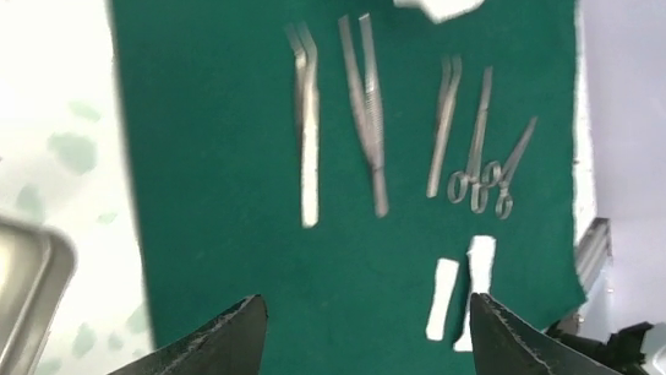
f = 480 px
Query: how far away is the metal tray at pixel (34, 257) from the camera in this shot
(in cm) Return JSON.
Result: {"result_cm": 19.0}
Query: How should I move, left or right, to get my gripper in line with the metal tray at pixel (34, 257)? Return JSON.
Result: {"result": "left"}
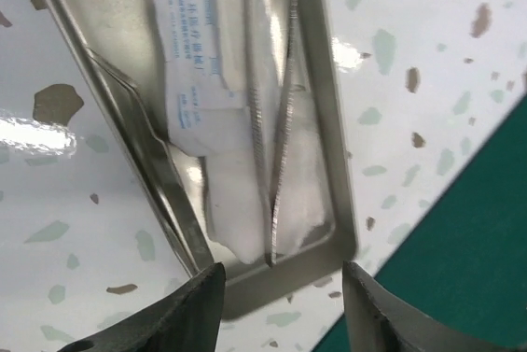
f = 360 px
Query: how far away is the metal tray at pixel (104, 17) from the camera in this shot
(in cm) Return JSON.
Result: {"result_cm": 13.0}
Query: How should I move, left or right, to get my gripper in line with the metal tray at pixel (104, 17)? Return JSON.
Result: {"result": "left"}
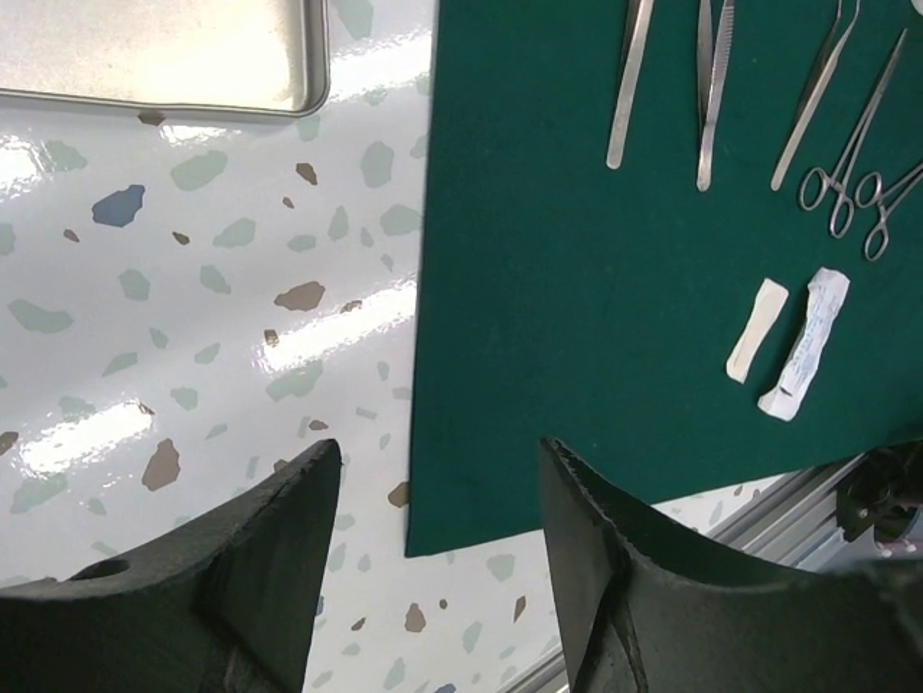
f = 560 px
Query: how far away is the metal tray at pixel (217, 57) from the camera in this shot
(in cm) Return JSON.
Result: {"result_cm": 19.9}
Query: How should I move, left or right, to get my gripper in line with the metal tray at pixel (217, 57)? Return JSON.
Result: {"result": "left"}
